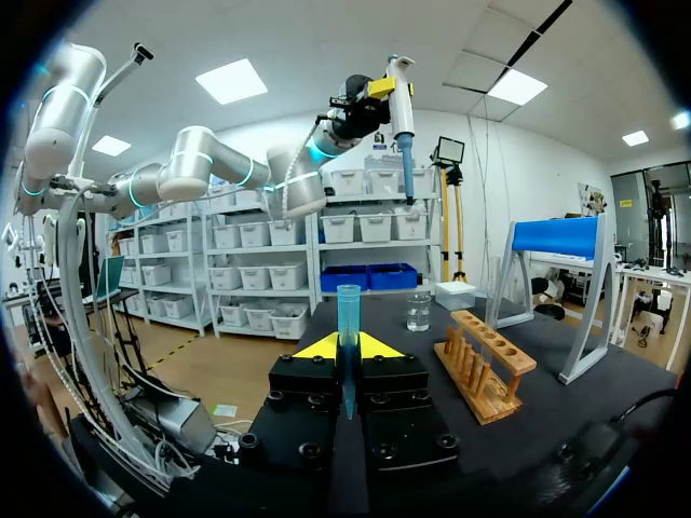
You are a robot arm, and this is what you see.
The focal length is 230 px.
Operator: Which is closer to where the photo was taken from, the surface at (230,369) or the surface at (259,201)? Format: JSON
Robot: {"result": "surface at (230,369)"}
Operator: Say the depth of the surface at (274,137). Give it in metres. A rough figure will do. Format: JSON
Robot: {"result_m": 2.5}
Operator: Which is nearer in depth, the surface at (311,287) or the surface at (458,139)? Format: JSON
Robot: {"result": "surface at (311,287)"}
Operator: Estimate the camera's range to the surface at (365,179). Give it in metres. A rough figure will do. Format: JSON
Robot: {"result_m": 2.0}
